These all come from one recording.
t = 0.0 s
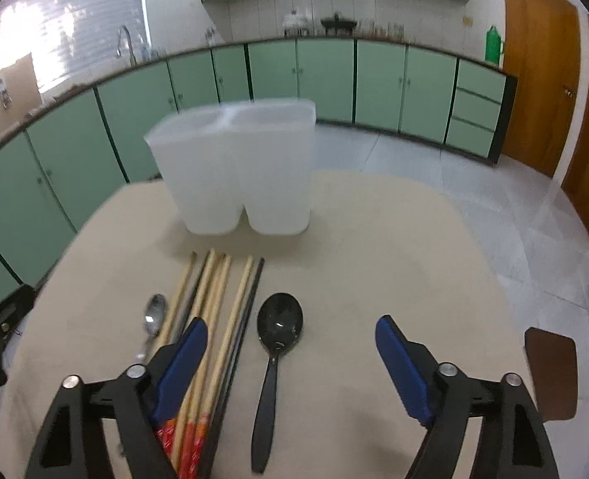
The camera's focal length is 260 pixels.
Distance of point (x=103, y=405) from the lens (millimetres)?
49 mm from the camera.
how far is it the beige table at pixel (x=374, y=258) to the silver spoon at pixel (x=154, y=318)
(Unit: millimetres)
Estimated: 223 mm.
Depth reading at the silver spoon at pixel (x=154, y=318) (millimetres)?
I'd say 204 mm.
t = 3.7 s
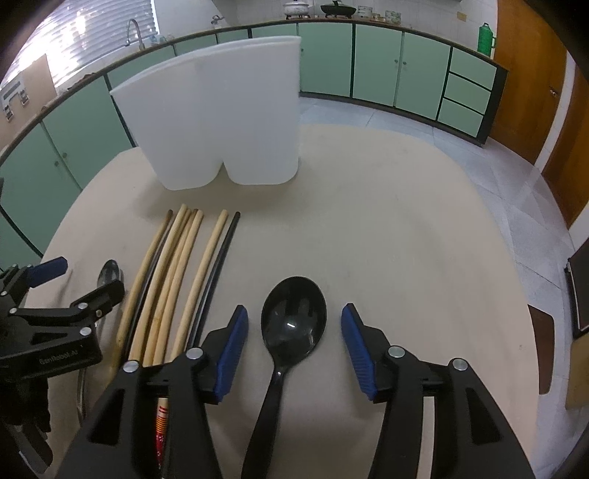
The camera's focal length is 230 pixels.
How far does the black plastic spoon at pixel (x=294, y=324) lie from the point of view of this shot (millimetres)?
About 110 mm.
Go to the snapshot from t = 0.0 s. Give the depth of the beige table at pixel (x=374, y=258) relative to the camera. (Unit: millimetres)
246 mm, roughly.
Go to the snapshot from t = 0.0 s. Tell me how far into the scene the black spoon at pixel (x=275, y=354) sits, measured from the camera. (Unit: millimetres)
I'd estimate 174 mm.
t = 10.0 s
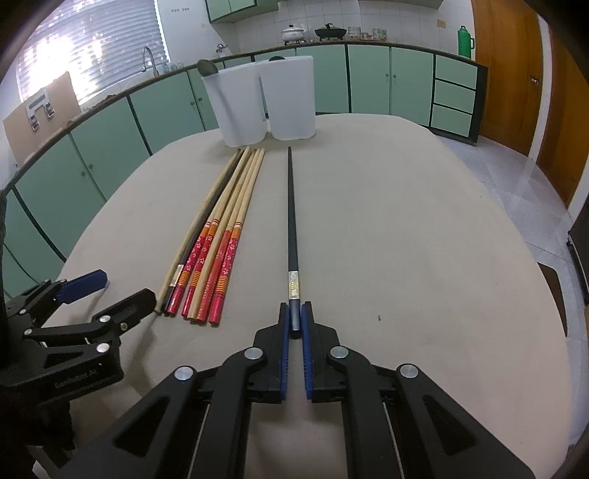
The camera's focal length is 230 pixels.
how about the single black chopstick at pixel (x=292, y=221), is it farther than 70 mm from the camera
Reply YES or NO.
YES
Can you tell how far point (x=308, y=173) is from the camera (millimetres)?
It's about 229 mm away.
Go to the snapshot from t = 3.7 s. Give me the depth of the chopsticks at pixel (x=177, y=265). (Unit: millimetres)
148 mm from the camera.
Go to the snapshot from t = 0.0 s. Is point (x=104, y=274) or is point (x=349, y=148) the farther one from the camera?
The more distant is point (x=349, y=148).
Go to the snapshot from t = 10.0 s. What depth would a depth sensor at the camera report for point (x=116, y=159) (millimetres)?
I'd estimate 966 mm.
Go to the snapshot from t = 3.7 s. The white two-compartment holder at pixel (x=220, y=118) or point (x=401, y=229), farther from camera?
Point (x=401, y=229) is the farther one.
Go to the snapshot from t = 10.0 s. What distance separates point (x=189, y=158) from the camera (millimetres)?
Estimated at 323 mm.
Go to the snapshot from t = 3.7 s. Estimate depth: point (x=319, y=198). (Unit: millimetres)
About 180 mm.
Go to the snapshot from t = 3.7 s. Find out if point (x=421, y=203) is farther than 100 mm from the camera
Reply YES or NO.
YES
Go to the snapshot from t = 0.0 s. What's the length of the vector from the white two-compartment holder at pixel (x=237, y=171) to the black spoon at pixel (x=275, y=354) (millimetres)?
My estimate is 168 mm.
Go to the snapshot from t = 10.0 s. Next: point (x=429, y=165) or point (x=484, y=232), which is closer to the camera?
Point (x=484, y=232) is closer to the camera.
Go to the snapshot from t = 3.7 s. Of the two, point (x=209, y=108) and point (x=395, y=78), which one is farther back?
Probably point (x=395, y=78).
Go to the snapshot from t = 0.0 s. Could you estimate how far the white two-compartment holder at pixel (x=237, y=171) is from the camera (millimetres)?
It's roughly 236 mm from the lens.
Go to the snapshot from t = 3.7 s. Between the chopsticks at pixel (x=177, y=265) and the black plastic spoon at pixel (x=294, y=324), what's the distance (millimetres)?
It comes to 97 mm.
